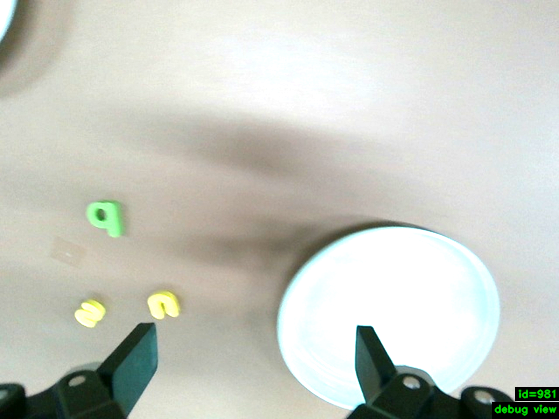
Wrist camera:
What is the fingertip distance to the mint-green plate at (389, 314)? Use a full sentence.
Right now, the mint-green plate at (389, 314) is 20.5 cm from the gripper tips.

